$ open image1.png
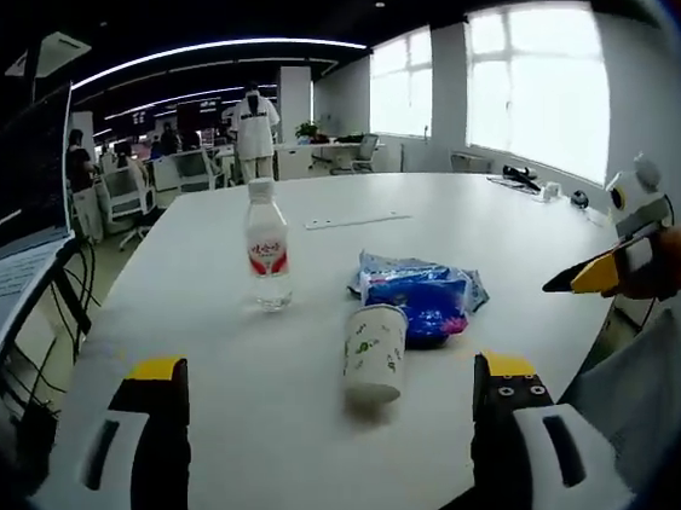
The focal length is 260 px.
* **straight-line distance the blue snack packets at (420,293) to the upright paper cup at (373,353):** 13cm
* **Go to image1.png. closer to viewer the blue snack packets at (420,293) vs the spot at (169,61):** the blue snack packets at (420,293)
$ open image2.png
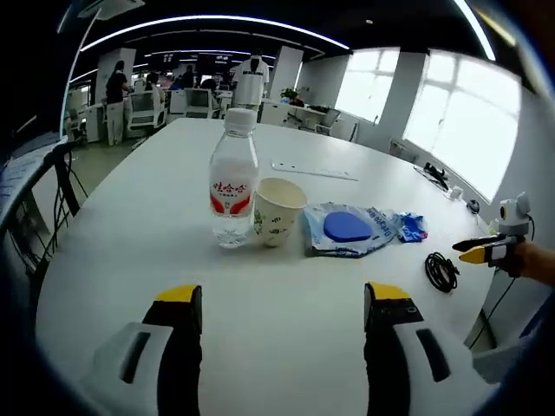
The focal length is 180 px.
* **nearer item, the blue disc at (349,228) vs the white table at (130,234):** the white table
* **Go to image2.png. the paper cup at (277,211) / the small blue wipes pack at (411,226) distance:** 38cm
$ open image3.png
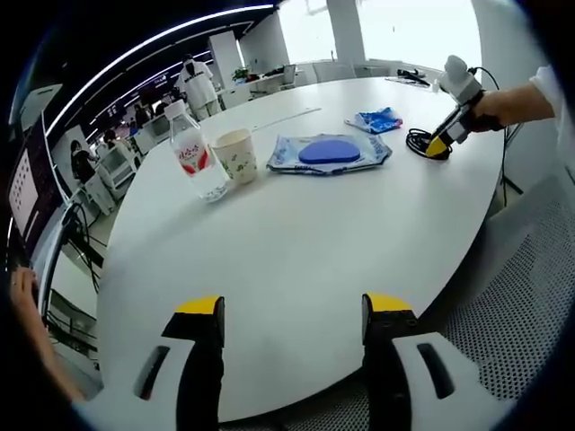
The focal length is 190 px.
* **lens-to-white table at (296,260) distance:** 20cm
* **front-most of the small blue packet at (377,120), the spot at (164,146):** the small blue packet at (377,120)
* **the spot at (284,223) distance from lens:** 24cm
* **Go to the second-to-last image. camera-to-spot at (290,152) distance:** 63cm
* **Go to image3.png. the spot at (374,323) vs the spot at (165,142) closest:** the spot at (374,323)
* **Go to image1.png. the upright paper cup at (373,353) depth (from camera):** 21cm
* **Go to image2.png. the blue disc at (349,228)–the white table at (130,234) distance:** 38cm
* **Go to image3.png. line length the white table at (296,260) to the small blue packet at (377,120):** 41cm
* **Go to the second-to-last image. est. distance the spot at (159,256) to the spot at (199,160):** 31cm
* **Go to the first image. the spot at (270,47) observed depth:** 368cm
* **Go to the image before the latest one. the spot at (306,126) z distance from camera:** 339cm
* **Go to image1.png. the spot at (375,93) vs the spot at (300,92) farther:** the spot at (300,92)
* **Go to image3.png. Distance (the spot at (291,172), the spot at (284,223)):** 11cm
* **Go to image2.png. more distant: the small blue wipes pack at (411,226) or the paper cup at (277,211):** the small blue wipes pack
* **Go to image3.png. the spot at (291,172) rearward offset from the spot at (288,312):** 16cm
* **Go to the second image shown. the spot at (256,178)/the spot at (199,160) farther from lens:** the spot at (199,160)
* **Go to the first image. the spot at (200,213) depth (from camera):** 73cm
